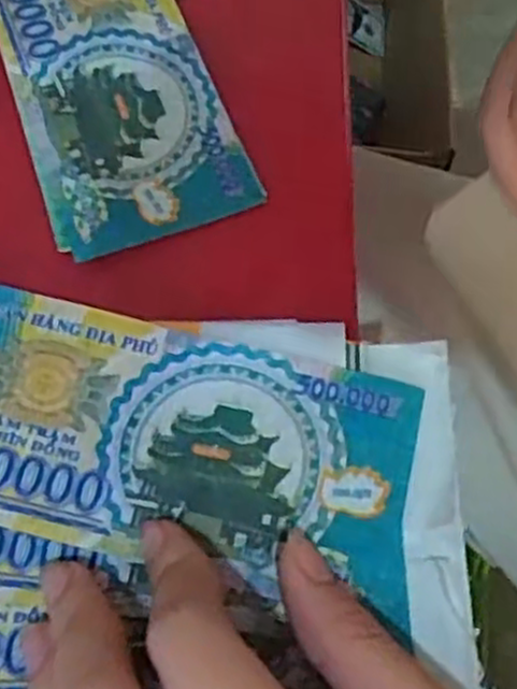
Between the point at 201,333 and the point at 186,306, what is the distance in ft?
0.04

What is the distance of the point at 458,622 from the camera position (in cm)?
20.2

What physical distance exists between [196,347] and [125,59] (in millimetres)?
110

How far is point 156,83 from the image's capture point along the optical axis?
27.3 cm

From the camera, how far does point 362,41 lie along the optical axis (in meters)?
0.92

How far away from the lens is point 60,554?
0.706 feet

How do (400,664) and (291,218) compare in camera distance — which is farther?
(291,218)

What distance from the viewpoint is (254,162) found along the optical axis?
0.27 m

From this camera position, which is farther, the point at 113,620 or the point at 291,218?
the point at 291,218

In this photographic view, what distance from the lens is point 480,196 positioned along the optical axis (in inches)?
10.41

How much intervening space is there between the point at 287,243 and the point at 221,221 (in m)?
0.02

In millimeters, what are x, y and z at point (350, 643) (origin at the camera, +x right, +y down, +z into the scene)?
(20, 65, 184)

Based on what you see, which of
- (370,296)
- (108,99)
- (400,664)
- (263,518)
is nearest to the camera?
(400,664)

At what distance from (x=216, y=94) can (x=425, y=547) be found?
0.521 ft

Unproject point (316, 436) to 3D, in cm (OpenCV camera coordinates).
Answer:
(1.5, 2.4, 22.1)

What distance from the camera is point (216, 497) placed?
218mm

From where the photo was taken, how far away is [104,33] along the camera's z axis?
0.905 feet

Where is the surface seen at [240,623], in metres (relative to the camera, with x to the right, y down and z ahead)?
(-0.004, 0.068, 0.206)

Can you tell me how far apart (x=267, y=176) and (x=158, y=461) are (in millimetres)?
99

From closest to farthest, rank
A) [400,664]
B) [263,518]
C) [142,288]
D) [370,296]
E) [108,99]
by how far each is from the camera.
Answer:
[400,664] → [263,518] → [142,288] → [108,99] → [370,296]

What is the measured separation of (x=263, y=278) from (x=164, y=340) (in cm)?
3.6

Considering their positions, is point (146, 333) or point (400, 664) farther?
point (146, 333)

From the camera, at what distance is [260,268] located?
9.71 inches
